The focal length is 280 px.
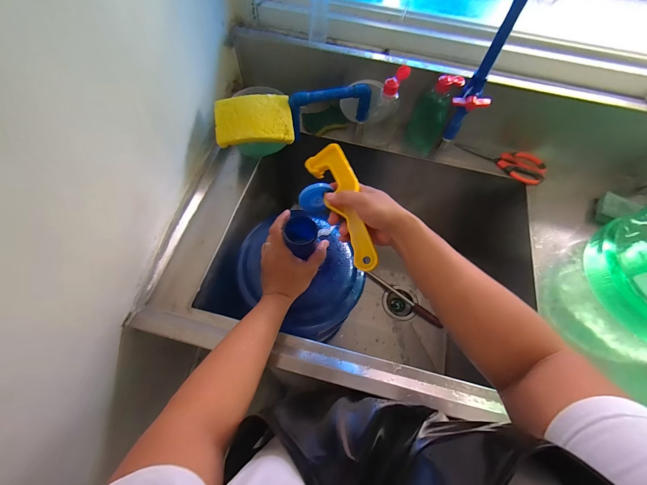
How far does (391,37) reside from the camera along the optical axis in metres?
0.609

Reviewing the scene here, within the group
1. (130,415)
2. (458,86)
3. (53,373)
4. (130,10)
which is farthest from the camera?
(458,86)

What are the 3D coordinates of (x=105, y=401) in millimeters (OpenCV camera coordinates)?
(-334, 245, 431)

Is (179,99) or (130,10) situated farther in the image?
(179,99)

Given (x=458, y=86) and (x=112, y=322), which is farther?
(x=458, y=86)

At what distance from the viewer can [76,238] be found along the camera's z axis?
346mm

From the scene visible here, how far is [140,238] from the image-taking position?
461 mm

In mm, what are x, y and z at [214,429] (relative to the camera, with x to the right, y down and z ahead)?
(-105, 179, 270)

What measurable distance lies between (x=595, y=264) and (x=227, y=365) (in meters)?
0.645

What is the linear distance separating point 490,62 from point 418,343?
715 millimetres

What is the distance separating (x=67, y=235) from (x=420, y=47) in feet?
2.351

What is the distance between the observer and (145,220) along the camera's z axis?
1.520 ft

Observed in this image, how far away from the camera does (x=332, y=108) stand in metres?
0.695

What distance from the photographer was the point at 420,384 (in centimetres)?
43.6

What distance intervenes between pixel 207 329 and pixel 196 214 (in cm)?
23.5

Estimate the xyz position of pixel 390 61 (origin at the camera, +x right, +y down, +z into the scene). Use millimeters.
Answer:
(137, -373, 579)

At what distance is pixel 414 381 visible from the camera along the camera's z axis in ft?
1.436

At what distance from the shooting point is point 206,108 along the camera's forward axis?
601mm

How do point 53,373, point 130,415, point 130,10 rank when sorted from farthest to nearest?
point 130,415
point 130,10
point 53,373

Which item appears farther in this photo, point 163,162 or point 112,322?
point 163,162

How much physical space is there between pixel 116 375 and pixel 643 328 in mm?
871

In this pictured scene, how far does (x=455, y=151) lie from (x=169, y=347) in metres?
0.759

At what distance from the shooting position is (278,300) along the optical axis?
432 millimetres
